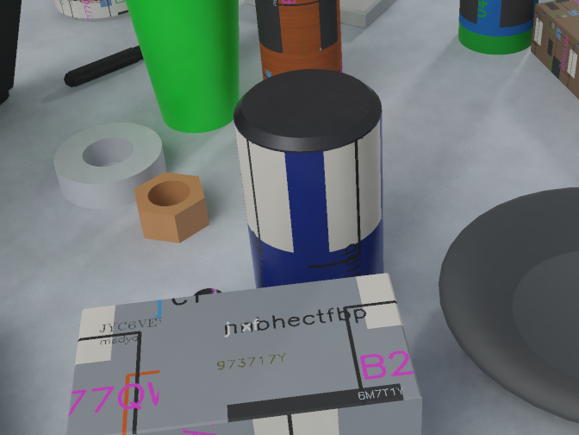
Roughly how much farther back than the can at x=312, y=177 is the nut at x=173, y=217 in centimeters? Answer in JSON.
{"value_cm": 12.5}
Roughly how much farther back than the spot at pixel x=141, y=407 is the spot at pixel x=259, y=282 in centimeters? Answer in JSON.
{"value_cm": 11.6}
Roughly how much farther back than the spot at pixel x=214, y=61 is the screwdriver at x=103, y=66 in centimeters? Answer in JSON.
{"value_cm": 9.9}
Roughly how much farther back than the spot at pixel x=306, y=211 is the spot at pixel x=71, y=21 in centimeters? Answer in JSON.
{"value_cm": 36.6}
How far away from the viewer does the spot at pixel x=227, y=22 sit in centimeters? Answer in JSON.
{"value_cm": 56.4}
